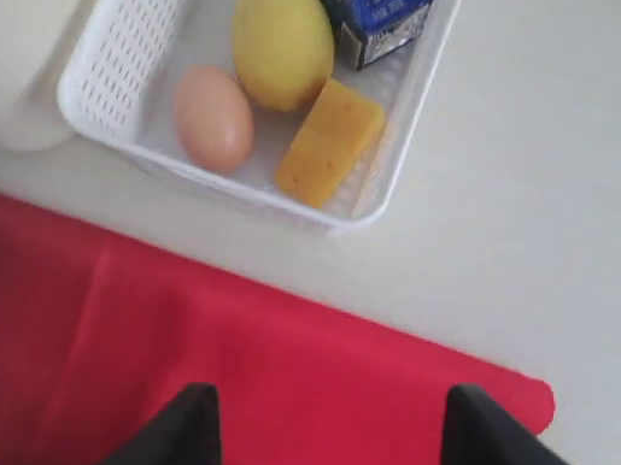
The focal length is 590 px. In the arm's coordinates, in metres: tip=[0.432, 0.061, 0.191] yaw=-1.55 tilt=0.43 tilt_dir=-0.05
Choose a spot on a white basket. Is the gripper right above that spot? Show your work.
White basket: pixel (140, 41)
Where the gripper would land: (312, 350)
Error right in the image ≈ -0.090 m
Error up in the image ≈ 0.155 m
Image right, in the arm's axes = (cos(yaw), sin(yaw)) = (cos(-1.55), sin(-1.55)) = (0.021, -1.000)
Image up, in the arm's axes = (-sin(yaw), cos(yaw)) = (1.000, 0.021)
Move = error right × image right + error up × image up = -0.090 × (0.021, -1.000) + 0.155 × (1.000, 0.021) = (0.153, 0.093) m
Target = tip + move = (0.432, 0.061) + (0.153, 0.093) = (0.585, 0.154) m
Distance to move = √(0.153² + 0.093²) = 0.179 m
Lined up (within 0.02 m)? 0.179 ≥ 0.02, so no
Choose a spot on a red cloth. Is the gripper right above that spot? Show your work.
Red cloth: pixel (86, 324)
Where the gripper would land: (312, 350)
Error right in the image ≈ -0.119 m
Error up in the image ≈ 0.012 m
Image right, in the arm's axes = (cos(yaw), sin(yaw)) = (cos(-1.55), sin(-1.55)) = (0.021, -1.000)
Image up, in the arm's axes = (-sin(yaw), cos(yaw)) = (1.000, 0.021)
Move = error right × image right + error up × image up = -0.119 × (0.021, -1.000) + 0.012 × (1.000, 0.021) = (0.010, 0.119) m
Target = tip + move = (0.432, 0.061) + (0.010, 0.119) = (0.442, 0.180) m
Distance to move = √(0.010² + 0.119²) = 0.119 m
Lined up (within 0.02 m)? 0.119 ≥ 0.02, so no
